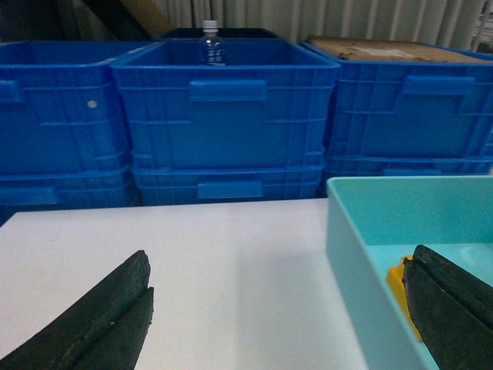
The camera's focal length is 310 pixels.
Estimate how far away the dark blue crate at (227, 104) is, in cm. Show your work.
Actual span ≈ 29.5 cm
Edge pixels: (124, 104), (327, 104)
Span in the image = 327 − 124 = 203 px
Depth = focal length × actual span ÷ span in the image = 310 × 29.5 ÷ 203 = 45.0 cm
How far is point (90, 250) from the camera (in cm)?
41.3
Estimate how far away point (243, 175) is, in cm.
50.7
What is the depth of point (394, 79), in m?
0.48
